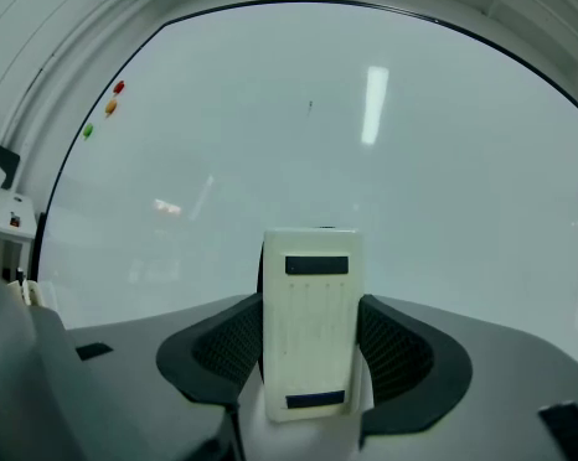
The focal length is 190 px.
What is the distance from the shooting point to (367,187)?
12.9 centimetres

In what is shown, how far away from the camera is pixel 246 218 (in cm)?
14.6

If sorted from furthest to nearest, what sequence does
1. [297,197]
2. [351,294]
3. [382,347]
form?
1. [297,197]
2. [351,294]
3. [382,347]

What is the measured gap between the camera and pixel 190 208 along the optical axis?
157 mm

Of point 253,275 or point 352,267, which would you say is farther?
point 253,275

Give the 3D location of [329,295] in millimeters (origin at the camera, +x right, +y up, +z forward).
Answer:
(20, -34, 94)

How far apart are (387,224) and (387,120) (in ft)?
0.303

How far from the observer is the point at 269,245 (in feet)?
0.318

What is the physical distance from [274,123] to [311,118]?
0.033m

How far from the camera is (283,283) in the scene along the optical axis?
94 millimetres

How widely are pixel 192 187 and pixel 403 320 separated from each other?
17.6 centimetres

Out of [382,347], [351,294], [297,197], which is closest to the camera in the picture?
[382,347]

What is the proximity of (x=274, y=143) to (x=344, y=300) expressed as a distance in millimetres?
127

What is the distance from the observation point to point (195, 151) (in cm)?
16.3

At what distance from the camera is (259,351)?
0.328ft

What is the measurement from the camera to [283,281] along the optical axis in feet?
0.309

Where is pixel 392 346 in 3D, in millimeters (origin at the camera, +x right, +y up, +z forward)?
(39, -48, 64)

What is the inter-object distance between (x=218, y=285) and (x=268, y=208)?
2.83 inches

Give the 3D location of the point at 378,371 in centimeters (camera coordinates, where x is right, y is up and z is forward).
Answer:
(3.8, -6.6, 7.0)

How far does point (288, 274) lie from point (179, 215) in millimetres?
121

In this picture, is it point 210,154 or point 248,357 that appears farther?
point 210,154

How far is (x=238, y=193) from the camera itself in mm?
149

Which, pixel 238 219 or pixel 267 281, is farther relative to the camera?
pixel 238 219
